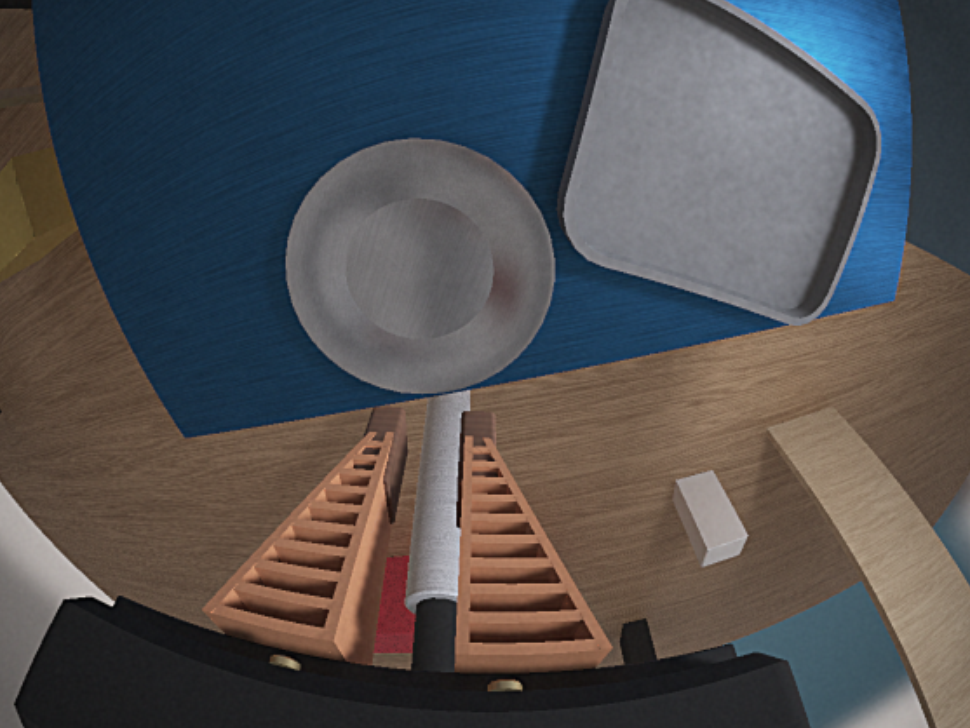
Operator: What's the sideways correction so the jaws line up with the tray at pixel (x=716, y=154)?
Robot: right by 17.6 cm
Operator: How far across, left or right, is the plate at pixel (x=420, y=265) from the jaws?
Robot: left by 2.6 cm
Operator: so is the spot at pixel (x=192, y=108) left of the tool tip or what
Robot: yes
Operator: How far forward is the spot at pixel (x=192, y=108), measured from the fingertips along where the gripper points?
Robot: 16.9 cm
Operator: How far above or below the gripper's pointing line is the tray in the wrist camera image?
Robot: up by 8.7 cm
